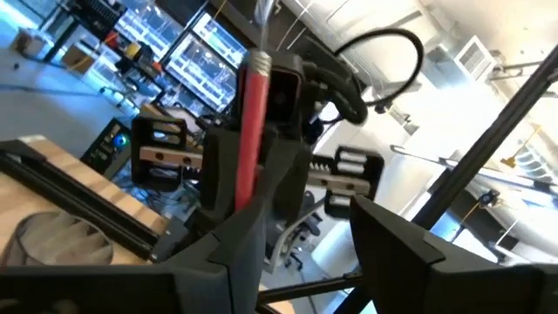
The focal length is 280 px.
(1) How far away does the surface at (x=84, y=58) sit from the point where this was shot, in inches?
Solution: 149.3in
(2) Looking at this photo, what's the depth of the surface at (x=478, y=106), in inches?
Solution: 117.1in
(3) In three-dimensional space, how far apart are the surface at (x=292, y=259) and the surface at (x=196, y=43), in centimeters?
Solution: 330.9cm
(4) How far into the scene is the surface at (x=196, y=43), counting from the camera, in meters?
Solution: 4.010m
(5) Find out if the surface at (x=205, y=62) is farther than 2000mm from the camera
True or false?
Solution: true
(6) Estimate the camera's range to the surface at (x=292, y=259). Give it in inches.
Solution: 150.1in
